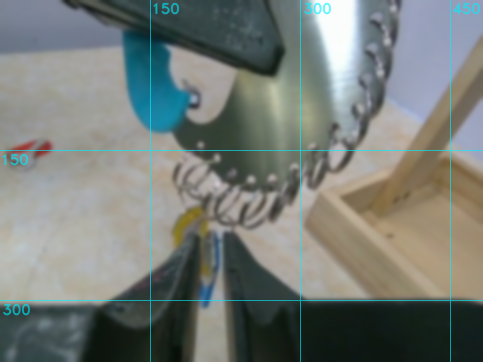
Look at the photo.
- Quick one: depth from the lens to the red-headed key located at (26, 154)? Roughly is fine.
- 0.39 m
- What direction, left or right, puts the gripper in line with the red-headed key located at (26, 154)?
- Left
